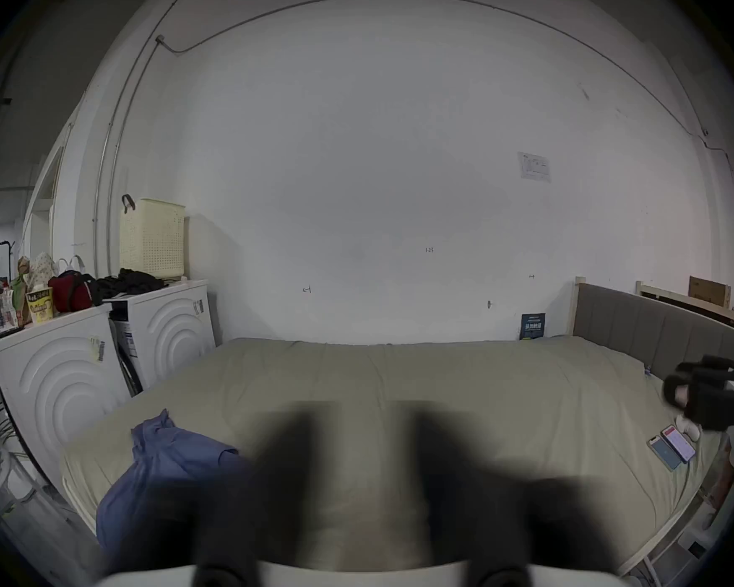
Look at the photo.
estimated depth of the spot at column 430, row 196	112.8 cm
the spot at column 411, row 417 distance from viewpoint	58.4 cm
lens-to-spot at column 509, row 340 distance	119.9 cm
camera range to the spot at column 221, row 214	122.7 cm
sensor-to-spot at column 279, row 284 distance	126.2 cm
